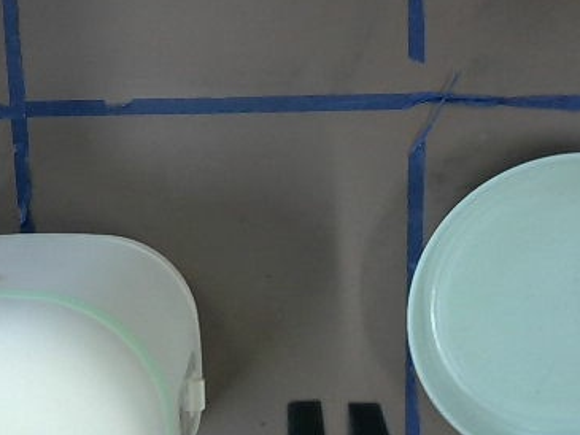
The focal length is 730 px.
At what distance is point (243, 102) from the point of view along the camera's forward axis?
42.6cm

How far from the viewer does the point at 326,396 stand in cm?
47.3

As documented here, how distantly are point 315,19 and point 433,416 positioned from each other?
258mm

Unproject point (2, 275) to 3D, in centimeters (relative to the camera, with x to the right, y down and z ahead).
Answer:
(-12.3, 2.5, 31.5)

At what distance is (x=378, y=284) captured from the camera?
0.453 meters

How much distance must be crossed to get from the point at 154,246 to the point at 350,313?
0.127 meters

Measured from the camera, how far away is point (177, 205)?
0.442 m

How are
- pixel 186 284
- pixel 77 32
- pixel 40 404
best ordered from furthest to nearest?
pixel 186 284
pixel 77 32
pixel 40 404

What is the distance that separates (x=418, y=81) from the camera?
0.420 m

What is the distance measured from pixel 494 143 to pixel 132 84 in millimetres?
214

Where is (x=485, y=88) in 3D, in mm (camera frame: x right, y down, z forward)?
(112, -75, 420)

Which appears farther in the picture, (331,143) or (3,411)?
(331,143)

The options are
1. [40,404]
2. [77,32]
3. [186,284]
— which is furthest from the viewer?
[186,284]

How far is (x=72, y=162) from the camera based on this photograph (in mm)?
438

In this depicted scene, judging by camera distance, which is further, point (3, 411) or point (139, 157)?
point (139, 157)

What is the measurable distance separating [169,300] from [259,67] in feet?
0.469

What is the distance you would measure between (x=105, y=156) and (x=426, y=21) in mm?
203

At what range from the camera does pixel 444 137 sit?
428 millimetres

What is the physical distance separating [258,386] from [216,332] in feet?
0.146

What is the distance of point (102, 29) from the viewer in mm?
418

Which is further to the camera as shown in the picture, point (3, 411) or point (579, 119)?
point (579, 119)

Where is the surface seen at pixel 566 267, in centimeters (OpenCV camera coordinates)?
(16.2, 2.9, 43.4)

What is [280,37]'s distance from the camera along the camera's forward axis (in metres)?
0.416
